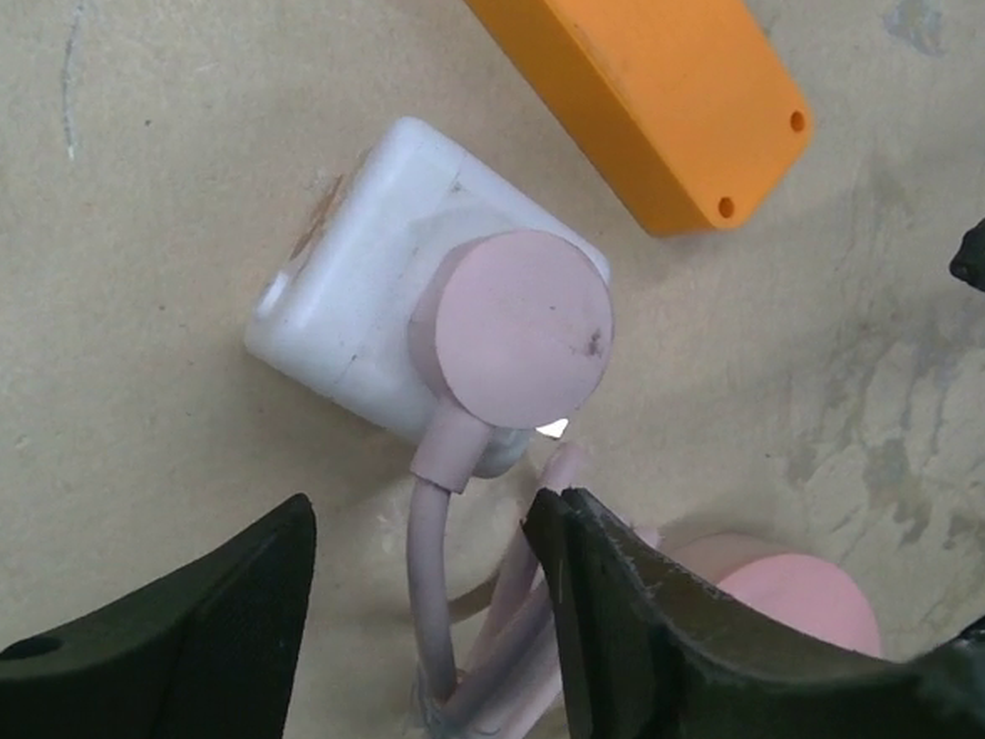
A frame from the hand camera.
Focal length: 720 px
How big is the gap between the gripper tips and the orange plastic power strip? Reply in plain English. 12.5 cm in a straight line.
